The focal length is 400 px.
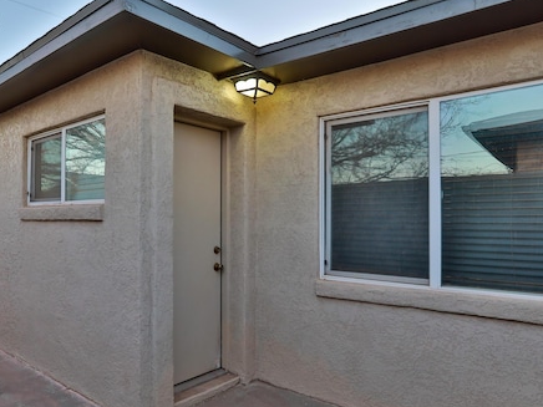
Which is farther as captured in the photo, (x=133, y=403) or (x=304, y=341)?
(x=304, y=341)

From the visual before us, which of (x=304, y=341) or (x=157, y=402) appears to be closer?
(x=157, y=402)

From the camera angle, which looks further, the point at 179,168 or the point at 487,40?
the point at 179,168

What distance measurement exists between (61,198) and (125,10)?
221 centimetres

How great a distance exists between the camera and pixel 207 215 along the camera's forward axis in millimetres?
3827

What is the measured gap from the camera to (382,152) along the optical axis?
3.40 metres

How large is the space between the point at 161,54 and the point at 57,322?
8.84ft

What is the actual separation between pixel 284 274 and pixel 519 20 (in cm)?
253

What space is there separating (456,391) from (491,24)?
8.22 feet

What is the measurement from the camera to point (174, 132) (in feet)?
11.6

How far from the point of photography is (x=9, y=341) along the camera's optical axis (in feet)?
14.4

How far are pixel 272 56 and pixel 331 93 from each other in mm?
603

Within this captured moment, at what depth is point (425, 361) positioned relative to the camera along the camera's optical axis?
304 centimetres

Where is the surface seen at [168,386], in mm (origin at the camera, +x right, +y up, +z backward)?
(-817, -1453, -3053)

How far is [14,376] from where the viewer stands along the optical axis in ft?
12.3

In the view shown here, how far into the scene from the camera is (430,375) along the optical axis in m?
3.02

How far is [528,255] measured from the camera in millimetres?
2843

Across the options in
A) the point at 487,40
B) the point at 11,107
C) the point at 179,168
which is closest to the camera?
the point at 487,40

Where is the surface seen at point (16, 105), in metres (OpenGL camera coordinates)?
(-2.94, 1.14, -4.39)

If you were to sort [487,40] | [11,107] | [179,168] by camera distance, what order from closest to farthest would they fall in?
[487,40], [179,168], [11,107]

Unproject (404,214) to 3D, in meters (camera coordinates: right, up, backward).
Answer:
(1.04, -0.09, -3.29)

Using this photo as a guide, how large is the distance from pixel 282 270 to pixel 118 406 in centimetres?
180

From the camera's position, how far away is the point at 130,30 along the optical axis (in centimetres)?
270
